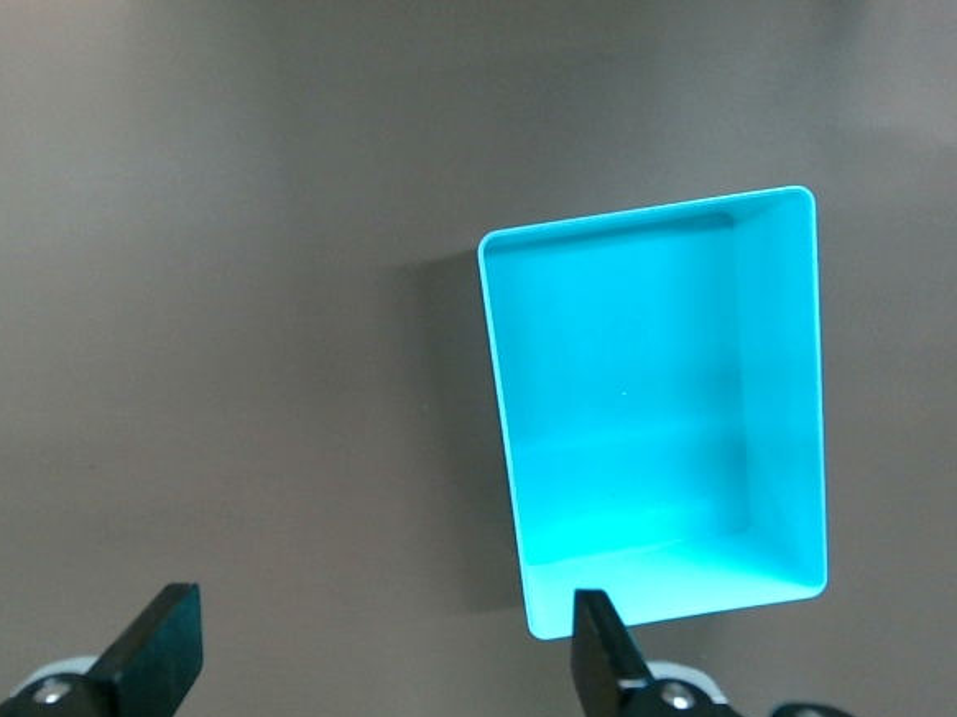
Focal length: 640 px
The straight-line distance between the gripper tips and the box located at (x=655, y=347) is 43.0 centimeters.
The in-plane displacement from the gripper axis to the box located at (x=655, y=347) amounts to 20.1 centimeters right and 3.6 centimeters up.
